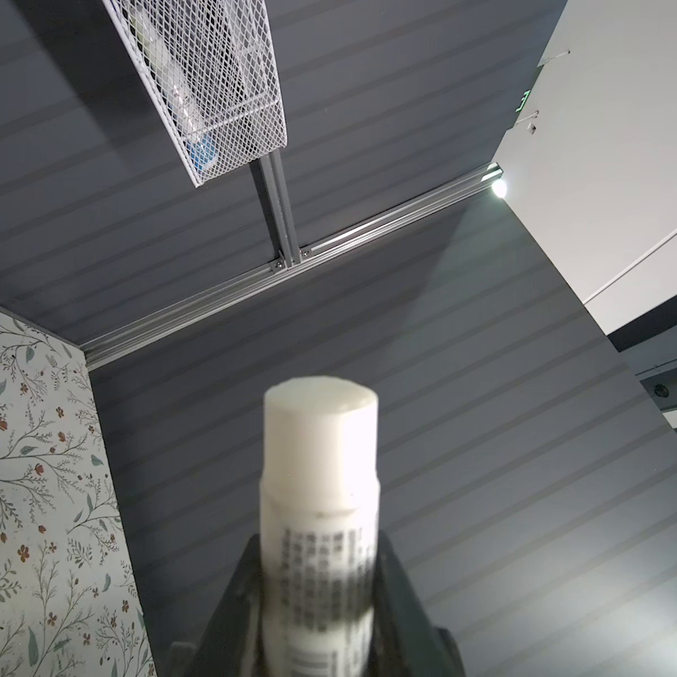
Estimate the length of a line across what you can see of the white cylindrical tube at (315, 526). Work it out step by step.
True span ≈ 2.3 cm
Edge pixels: (260, 526), (377, 526)
Span in the image = 377 - 260 = 117 px
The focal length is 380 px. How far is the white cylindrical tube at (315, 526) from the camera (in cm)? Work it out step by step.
Depth = focal length × true span / span in the image = 380 × 2.3 / 117 = 7.5 cm
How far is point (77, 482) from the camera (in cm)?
57.1
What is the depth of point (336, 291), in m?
0.792
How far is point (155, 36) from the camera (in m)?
0.321
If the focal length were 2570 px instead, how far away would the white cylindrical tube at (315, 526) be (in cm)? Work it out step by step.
Depth = focal length × true span / span in the image = 2570 × 2.3 / 117 = 50.5 cm
